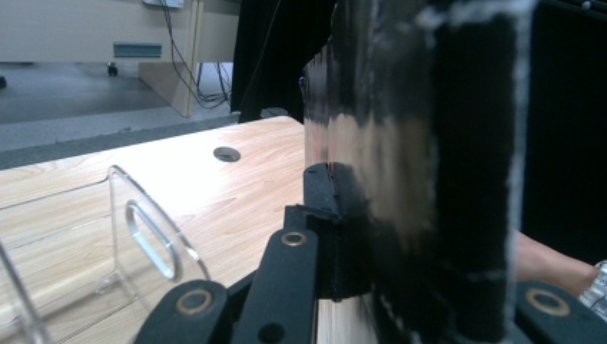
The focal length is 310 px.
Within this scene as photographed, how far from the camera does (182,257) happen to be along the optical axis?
0.207m

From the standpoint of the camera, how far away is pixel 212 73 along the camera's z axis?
1.923 m

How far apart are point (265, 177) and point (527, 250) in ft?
1.289

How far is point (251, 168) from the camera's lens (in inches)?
21.72

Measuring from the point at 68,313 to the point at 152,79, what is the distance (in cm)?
192.5

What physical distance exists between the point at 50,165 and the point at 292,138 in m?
0.423

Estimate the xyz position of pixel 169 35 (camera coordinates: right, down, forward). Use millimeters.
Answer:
(-645, -658, 1484)

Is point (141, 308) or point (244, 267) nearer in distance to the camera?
point (141, 308)

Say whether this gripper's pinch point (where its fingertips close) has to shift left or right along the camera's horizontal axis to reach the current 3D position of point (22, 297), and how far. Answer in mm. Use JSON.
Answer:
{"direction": "left", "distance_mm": 165}

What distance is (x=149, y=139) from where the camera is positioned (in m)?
1.526

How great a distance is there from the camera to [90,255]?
336 millimetres

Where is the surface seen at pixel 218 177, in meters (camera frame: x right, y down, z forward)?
(-0.140, 0.008, 0.507)

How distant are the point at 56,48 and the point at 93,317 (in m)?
1.351

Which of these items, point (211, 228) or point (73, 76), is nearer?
point (211, 228)

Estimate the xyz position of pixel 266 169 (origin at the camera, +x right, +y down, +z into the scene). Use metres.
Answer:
(-0.067, -0.004, 0.563)

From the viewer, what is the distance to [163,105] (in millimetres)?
1843

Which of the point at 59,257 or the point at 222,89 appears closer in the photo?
the point at 59,257

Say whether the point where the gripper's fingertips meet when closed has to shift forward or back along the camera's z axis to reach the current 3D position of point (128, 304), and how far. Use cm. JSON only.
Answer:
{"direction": "forward", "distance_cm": 19.3}

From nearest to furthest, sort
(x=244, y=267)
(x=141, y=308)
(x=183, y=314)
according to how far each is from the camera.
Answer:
(x=183, y=314) → (x=141, y=308) → (x=244, y=267)

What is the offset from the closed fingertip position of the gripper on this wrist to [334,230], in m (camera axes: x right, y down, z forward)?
(-0.001, 0.009, -0.023)

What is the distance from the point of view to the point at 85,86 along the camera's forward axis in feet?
5.775

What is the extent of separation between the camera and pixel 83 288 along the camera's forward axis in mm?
307

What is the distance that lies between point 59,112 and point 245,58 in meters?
0.942

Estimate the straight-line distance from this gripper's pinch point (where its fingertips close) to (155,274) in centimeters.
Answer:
20.5

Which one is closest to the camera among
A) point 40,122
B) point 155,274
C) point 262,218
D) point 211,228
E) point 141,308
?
point 155,274

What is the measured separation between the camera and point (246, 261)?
38.8 centimetres

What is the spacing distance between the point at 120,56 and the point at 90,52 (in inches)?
4.71
